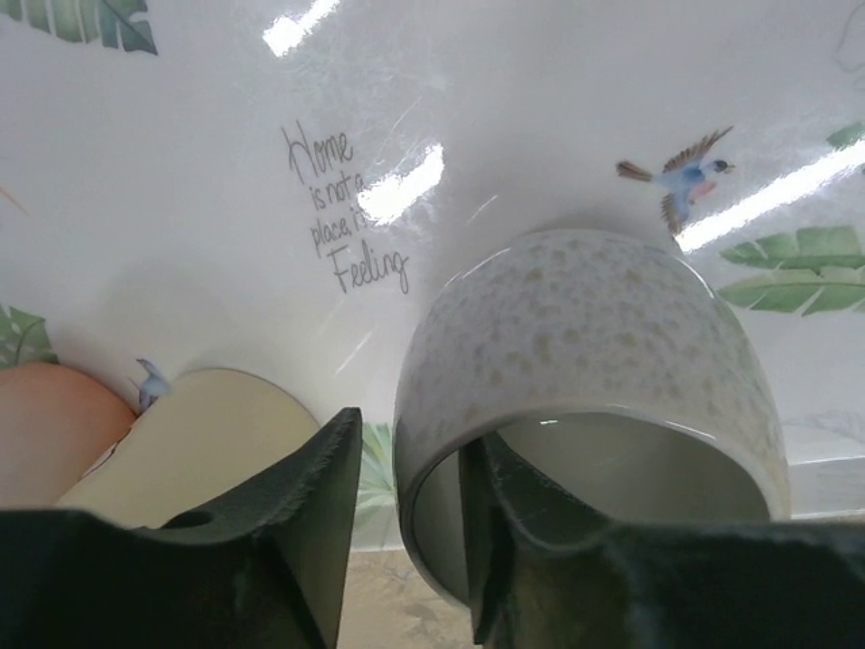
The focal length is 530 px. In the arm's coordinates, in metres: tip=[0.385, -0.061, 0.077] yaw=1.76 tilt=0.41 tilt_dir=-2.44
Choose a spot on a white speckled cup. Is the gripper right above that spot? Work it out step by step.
White speckled cup: pixel (595, 340)
Going straight down, the gripper lands at: (410, 417)
Offset right in the image ≈ 0.044 m
Offset up in the image ≈ 0.038 m
Image right, in the arm's axes = (cos(yaw), sin(yaw)) = (cos(1.76), sin(1.76)) = (-0.188, 0.982)
Image up, in the arm's axes = (-sin(yaw), cos(yaw)) = (-0.982, -0.188)
Move = offset right · image right + offset up · image up = 0.044 · (-0.188, 0.982) + 0.038 · (-0.982, -0.188) = (-0.046, 0.036) m
New position = tip + move = (0.385, -0.061) + (-0.046, 0.036) = (0.339, -0.025) m
Distance to move = √((-0.046)² + 0.036²) = 0.058 m
Lined up (within 0.02 m)? 0.058 ≥ 0.02, so no
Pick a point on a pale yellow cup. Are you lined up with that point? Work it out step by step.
Pale yellow cup: pixel (204, 433)
Going straight down, the gripper lands at: (410, 417)
Offset right in the image ≈ -0.081 m
Offset up in the image ≈ -0.030 m
Image right, in the arm's axes = (cos(yaw), sin(yaw)) = (cos(1.76), sin(1.76)) = (-0.188, 0.982)
Image up, in the arm's axes = (-sin(yaw), cos(yaw)) = (-0.982, -0.188)
Move = offset right · image right + offset up · image up = -0.081 · (-0.188, 0.982) + (-0.030) · (-0.982, -0.188) = (0.045, -0.074) m
New position = tip + move = (0.385, -0.061) + (0.045, -0.074) = (0.430, -0.135) m
Distance to move = √(0.045² + (-0.074)²) = 0.087 m
Lined up (within 0.02 m)? 0.087 ≥ 0.02, so no
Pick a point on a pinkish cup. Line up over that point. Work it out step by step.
Pinkish cup: pixel (41, 433)
Going straight down, the gripper lands at: (410, 417)
Offset right in the image ≈ -0.155 m
Offset up in the image ≈ -0.043 m
Image right, in the arm's axes = (cos(yaw), sin(yaw)) = (cos(1.76), sin(1.76)) = (-0.188, 0.982)
Image up, in the arm's axes = (-sin(yaw), cos(yaw)) = (-0.982, -0.188)
Move = offset right · image right + offset up · image up = -0.155 · (-0.188, 0.982) + (-0.043) · (-0.982, -0.188) = (0.071, -0.144) m
New position = tip + move = (0.385, -0.061) + (0.071, -0.144) = (0.456, -0.205) m
Distance to move = √(0.071² + (-0.144)²) = 0.161 m
Lined up before the move (within 0.02 m)? 0.161 ≥ 0.02, so no
